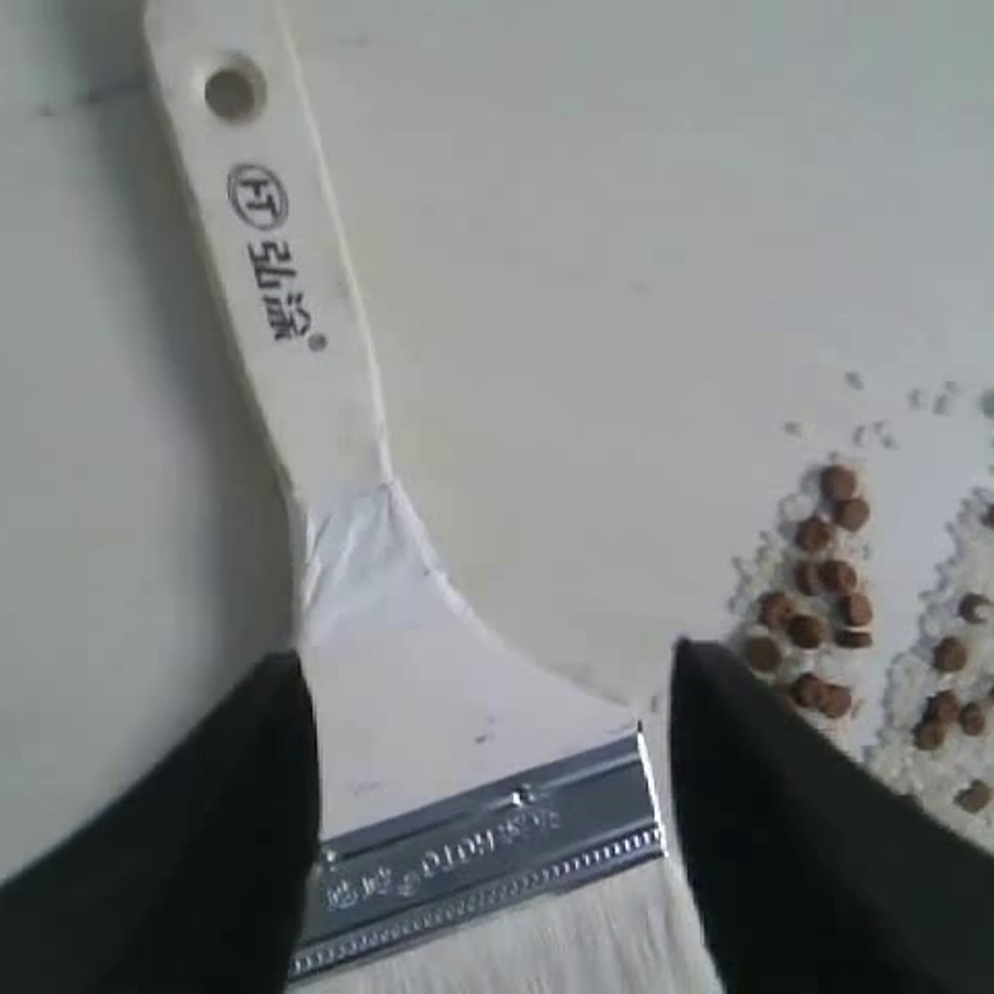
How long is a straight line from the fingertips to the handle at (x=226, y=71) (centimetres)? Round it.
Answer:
13 centimetres
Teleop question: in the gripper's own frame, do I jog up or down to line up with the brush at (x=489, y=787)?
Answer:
down
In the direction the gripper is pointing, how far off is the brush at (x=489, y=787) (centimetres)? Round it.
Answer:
6 centimetres
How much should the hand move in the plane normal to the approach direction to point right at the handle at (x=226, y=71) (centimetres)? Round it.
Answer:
5 centimetres to the left, then 7 centimetres up
